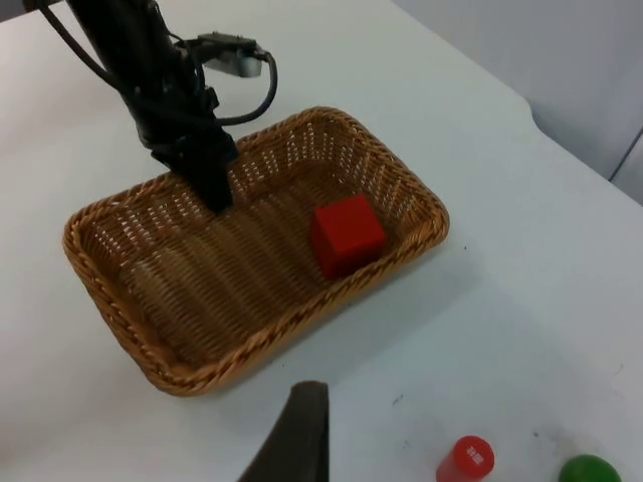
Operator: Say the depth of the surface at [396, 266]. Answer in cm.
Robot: The depth is 50.9 cm.
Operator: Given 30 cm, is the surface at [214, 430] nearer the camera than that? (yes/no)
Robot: No.
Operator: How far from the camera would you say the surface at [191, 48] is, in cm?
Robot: Looks like 47.6 cm.
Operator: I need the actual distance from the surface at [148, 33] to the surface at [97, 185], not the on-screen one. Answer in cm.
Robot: Straight line: 23.2 cm.
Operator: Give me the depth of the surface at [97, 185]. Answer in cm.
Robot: Maybe 60.7 cm.
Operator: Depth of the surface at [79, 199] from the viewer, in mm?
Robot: Approximately 596 mm.
